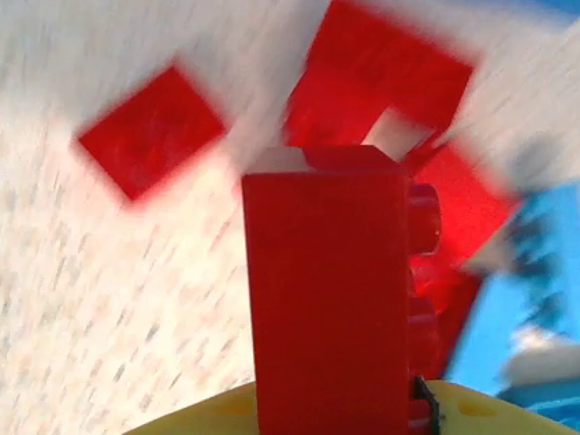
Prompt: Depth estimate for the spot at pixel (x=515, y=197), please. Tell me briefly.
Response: The distance from the camera to the spot at pixel (x=515, y=197) is 23.0 cm.

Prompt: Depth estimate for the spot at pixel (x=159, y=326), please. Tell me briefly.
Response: The distance from the camera to the spot at pixel (x=159, y=326) is 21.6 cm.

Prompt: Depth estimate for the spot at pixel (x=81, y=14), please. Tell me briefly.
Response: The distance from the camera to the spot at pixel (x=81, y=14) is 21.6 cm.

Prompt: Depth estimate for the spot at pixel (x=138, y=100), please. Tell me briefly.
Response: The distance from the camera to the spot at pixel (x=138, y=100) is 19.4 cm.

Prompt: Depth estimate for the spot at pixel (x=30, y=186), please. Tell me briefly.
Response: The distance from the camera to the spot at pixel (x=30, y=186) is 21.3 cm.

